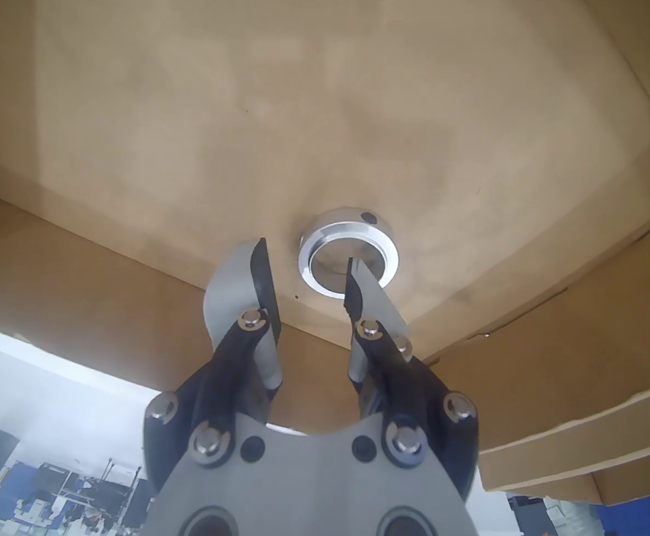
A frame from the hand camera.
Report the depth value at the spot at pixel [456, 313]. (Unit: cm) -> 17.0 centimeters
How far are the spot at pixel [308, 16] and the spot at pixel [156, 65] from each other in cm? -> 5.9 centimeters
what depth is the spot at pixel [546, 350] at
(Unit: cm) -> 14.3 centimeters
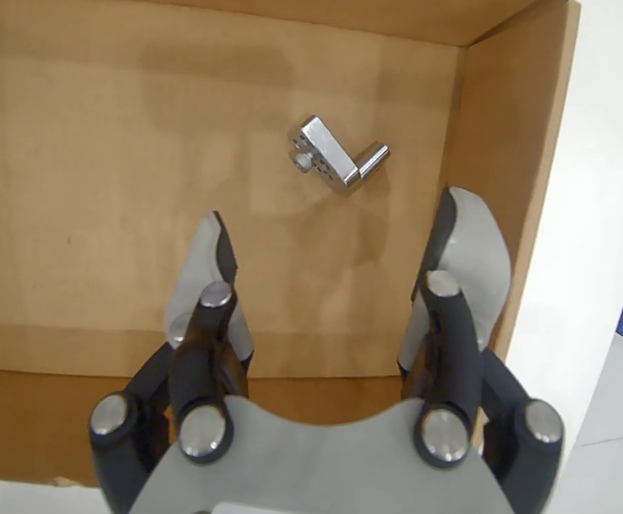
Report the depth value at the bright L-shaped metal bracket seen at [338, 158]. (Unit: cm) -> 14.6 centimeters
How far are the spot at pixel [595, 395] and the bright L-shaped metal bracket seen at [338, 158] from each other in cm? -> 152.7 centimeters
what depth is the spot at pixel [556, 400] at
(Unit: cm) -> 25.7 centimeters
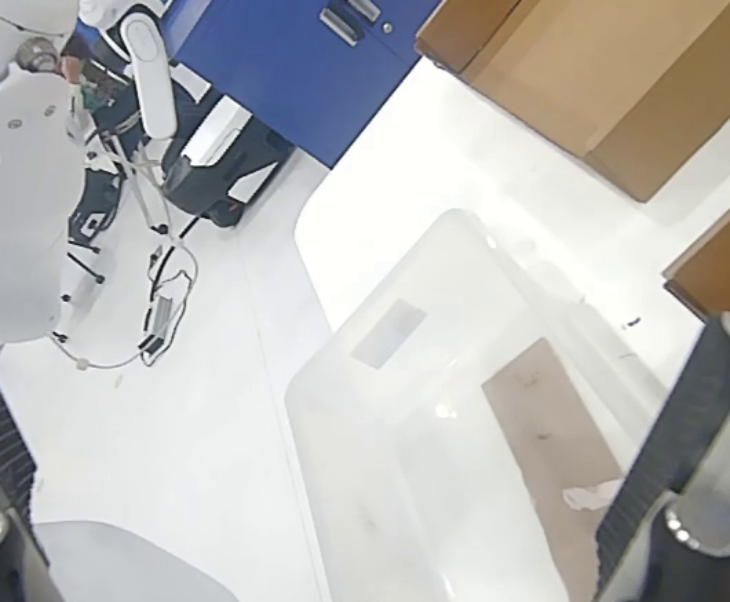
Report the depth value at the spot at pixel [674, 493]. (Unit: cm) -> 8.1 centimeters
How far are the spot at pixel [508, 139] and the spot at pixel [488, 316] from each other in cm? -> 17.5 centimeters
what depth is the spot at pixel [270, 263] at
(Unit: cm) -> 251.1 centimeters
